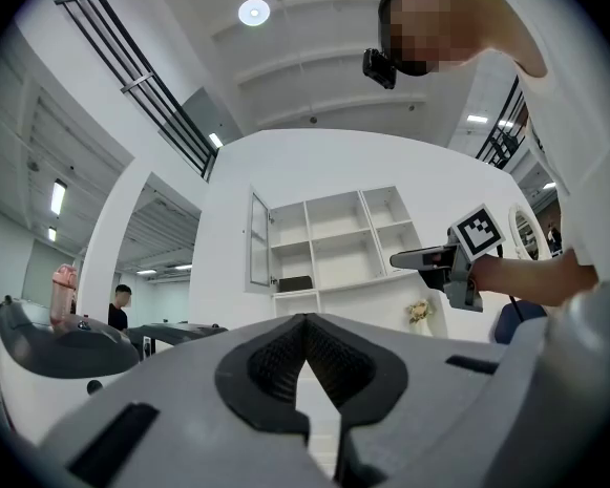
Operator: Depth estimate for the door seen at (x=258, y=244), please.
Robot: Roughly 0.91 meters.
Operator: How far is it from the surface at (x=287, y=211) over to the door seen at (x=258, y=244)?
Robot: 0.44 meters
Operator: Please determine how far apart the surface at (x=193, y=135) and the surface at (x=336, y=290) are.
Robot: Approximately 2.96 meters.
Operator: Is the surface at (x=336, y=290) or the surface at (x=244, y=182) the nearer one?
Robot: The surface at (x=336, y=290) sits closer.
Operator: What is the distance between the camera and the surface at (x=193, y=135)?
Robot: That's 1.89 meters.
